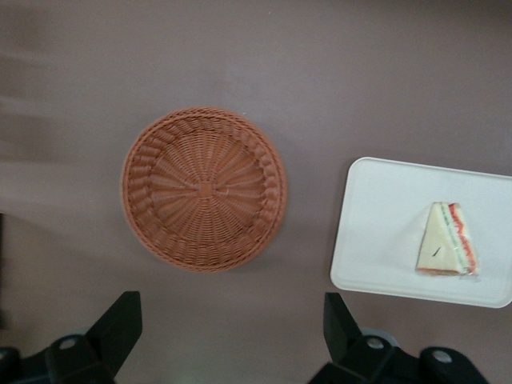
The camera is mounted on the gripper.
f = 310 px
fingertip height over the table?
approximately 441 millimeters

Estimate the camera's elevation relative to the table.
approximately 595 millimeters

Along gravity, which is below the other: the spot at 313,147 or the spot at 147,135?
the spot at 313,147

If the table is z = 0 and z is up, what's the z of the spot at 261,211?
approximately 22 millimeters

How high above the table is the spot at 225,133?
approximately 19 millimeters

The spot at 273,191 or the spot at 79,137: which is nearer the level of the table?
the spot at 79,137

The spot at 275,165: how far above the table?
approximately 58 millimeters

